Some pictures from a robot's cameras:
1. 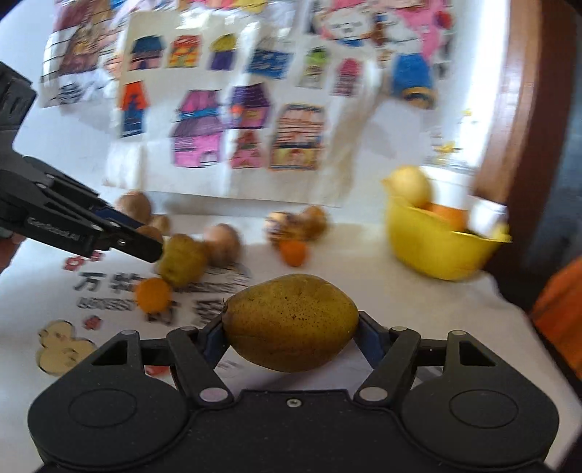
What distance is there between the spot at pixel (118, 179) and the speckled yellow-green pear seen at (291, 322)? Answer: 344 mm
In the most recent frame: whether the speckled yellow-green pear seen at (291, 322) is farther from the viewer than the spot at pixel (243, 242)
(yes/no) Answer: no
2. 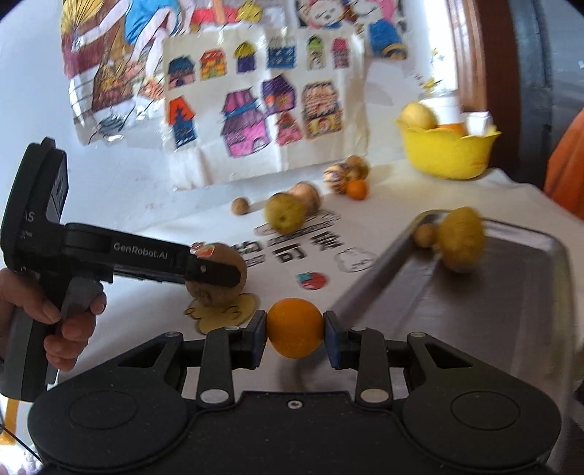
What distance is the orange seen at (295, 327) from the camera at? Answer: 124 mm
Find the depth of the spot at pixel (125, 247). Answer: 136 mm
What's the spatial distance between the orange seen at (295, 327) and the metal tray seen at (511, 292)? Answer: 212 mm
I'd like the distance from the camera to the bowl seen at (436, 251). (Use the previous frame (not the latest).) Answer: 317 mm
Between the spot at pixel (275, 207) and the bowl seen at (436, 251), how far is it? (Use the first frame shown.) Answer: 244 mm
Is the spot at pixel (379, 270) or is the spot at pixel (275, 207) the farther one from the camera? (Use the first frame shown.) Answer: the spot at pixel (275, 207)
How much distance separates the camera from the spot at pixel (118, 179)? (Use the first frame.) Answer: 315 mm
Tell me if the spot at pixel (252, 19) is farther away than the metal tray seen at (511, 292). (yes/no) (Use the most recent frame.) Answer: yes
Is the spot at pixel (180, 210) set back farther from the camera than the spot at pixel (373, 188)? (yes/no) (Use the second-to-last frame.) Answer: no
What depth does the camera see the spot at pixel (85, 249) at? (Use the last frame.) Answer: 122 mm
